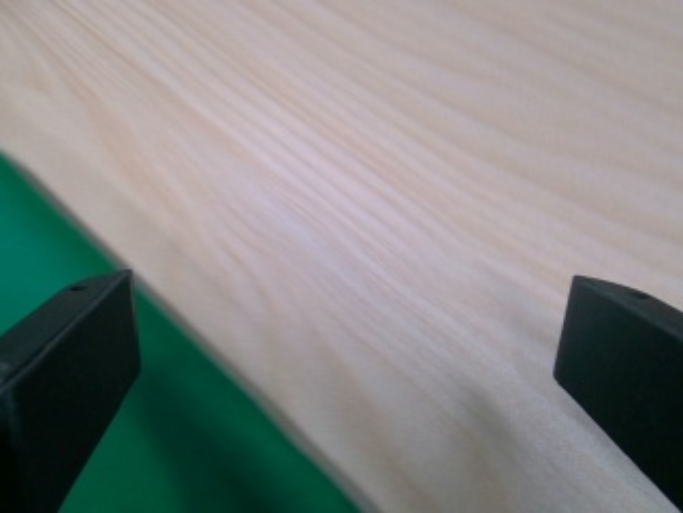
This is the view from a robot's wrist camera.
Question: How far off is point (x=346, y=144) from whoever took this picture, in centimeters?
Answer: ~15.7 cm.

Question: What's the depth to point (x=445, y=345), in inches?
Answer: ~4.9 in.

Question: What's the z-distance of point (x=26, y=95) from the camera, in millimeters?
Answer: ~163 mm.

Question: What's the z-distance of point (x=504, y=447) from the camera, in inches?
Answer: ~4.4 in.

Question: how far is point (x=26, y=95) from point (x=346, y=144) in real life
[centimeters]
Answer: ~12.2 cm.

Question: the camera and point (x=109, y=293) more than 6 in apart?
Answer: No.

